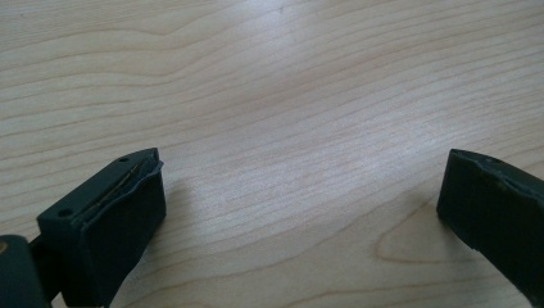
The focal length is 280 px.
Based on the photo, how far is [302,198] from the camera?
10.5 cm

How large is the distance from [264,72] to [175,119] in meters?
0.046

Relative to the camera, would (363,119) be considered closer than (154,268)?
No

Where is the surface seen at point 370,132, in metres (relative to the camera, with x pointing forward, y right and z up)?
(0.116, 0.041, 0.009)

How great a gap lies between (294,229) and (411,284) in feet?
0.140

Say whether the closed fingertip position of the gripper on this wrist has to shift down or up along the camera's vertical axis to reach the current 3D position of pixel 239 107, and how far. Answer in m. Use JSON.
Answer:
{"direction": "up", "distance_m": 0.023}

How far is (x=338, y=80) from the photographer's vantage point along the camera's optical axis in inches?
5.00

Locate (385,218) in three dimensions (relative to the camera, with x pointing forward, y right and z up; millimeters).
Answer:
(101, 41, -24)

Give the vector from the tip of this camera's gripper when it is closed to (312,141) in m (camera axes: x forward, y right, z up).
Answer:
(0.003, 0.007, 0.007)

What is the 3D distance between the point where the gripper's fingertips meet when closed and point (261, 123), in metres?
0.022

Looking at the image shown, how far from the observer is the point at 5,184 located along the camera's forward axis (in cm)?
10.9

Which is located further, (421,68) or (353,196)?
(421,68)

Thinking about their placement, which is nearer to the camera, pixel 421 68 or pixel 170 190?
pixel 170 190

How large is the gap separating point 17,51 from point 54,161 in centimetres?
7.0

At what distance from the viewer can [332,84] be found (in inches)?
4.97

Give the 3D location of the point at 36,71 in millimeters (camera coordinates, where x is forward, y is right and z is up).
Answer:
(132, -113, 40)

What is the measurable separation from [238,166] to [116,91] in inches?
2.69

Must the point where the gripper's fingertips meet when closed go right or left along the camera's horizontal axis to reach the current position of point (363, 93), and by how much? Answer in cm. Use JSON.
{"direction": "right", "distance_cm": 3.1}

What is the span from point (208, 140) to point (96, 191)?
0.057m

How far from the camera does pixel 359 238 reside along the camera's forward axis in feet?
0.324

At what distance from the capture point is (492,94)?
0.123 meters

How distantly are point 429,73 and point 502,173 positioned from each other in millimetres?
76

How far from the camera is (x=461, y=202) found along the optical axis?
78 millimetres

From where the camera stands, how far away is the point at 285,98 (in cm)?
12.4

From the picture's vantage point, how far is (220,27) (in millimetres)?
142
